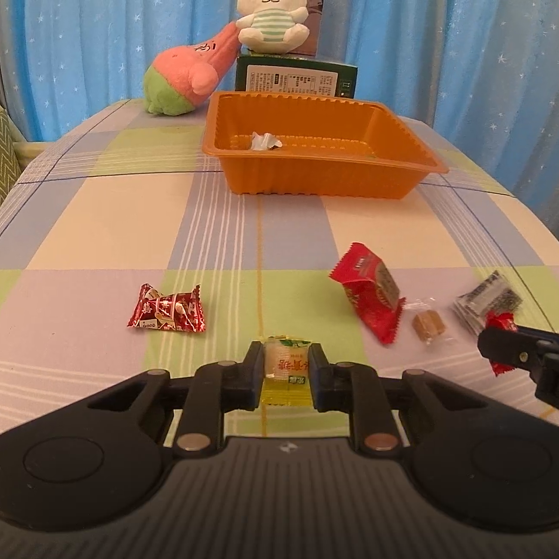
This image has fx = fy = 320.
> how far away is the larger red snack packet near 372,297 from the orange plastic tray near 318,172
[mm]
163 mm
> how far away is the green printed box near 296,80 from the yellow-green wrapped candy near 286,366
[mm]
486 mm
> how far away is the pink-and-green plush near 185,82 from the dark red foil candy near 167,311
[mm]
463 mm
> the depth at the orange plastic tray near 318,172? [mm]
322 mm
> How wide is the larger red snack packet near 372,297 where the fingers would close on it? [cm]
3.5 cm
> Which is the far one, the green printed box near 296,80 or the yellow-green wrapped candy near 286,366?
the green printed box
